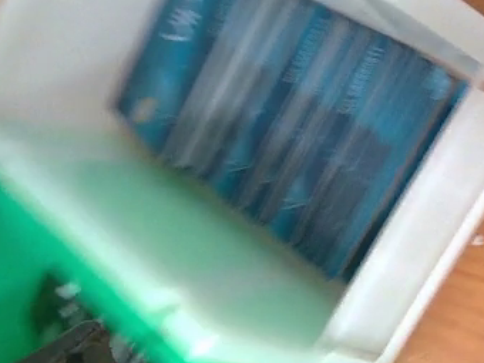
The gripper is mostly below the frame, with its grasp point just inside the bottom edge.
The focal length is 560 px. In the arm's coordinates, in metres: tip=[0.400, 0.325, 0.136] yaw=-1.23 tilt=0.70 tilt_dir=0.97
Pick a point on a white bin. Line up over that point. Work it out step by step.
White bin: at (26, 53)
Where the gripper would land: (443, 279)
Offset right in the image ≈ -0.149 m
Offset up in the image ≈ 0.083 m
Image right, in the arm's axes = (cos(yaw), sin(yaw)) = (cos(-1.23), sin(-1.23)) = (0.334, -0.942)
Image up, in the arm's axes = (-sin(yaw), cos(yaw)) = (0.942, 0.334)
Move = offset right × image right + offset up × image up = -0.149 × (0.334, -0.942) + 0.083 × (0.942, 0.334) = (0.028, 0.168) m
Goal = tip + move = (0.400, 0.325) + (0.028, 0.168) = (0.428, 0.493) m
Length of the move = √(0.028² + 0.168²) = 0.170 m
Lined up before the move (within 0.02 m)? 0.170 ≥ 0.02, so no
